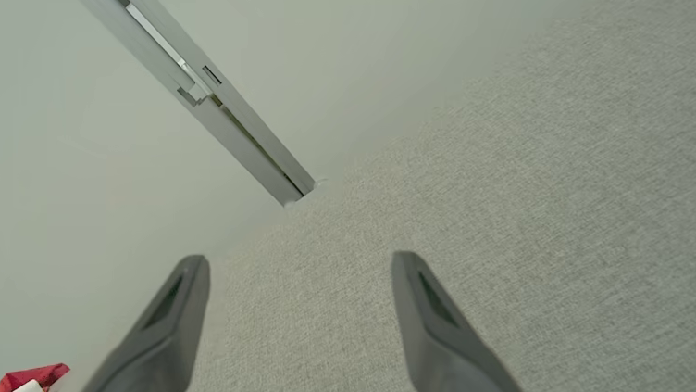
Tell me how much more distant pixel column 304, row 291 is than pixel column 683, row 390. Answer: About 0.162 meters
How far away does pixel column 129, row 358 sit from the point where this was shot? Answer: About 0.072 meters
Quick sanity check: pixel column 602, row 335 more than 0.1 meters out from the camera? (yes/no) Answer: Yes
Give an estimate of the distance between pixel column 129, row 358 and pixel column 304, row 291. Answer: About 0.264 meters
